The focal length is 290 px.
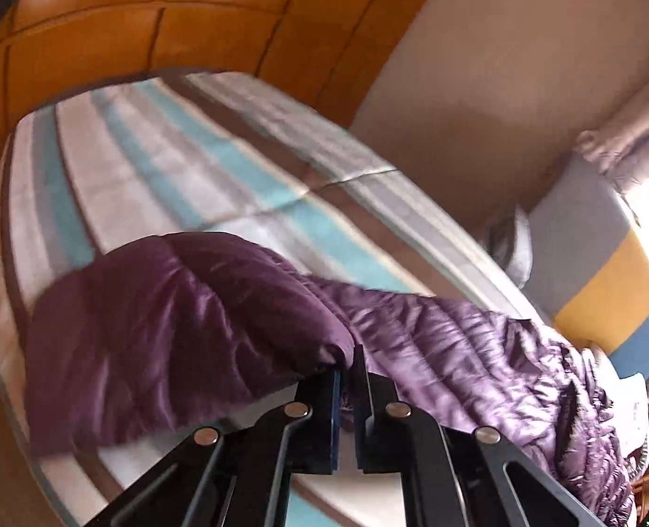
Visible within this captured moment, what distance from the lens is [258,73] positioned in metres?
0.75

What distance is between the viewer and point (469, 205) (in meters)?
1.21

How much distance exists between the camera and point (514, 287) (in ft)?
1.10

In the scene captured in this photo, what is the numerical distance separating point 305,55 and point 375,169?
758mm

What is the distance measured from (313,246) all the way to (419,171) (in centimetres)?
124.2

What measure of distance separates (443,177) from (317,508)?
53.83 inches

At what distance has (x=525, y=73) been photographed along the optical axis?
805 mm

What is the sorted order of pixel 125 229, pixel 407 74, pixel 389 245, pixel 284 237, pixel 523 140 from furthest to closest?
pixel 407 74, pixel 523 140, pixel 389 245, pixel 284 237, pixel 125 229

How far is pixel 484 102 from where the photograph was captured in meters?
0.99

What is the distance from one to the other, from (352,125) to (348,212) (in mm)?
1353

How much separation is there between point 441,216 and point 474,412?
0.860ft

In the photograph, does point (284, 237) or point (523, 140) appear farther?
point (523, 140)

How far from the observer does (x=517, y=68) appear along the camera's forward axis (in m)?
0.82

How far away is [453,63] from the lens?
991mm

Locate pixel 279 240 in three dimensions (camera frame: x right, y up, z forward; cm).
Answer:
(-3.6, 1.9, 22.7)

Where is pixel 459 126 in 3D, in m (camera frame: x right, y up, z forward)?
(0.602, 0.638, 1.103)

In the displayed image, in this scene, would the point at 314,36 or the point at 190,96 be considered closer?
the point at 190,96

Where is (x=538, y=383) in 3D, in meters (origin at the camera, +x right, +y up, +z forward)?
(0.217, -0.120, 0.215)

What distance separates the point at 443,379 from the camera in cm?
19.4

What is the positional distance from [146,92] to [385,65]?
4.195 ft

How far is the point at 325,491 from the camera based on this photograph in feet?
0.44

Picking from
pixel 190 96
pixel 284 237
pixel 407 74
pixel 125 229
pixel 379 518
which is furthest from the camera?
pixel 407 74

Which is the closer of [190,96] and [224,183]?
[224,183]
